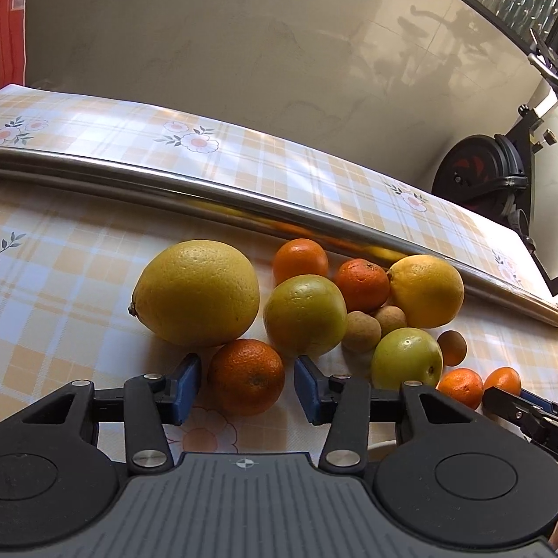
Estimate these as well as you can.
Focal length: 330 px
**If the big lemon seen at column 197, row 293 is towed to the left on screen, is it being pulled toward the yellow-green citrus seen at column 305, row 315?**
No

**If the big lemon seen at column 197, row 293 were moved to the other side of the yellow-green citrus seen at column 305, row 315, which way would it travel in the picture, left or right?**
Right

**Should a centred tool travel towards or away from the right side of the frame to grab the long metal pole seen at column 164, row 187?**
Away from

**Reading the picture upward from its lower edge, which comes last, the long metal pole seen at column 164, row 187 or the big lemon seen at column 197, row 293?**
The long metal pole

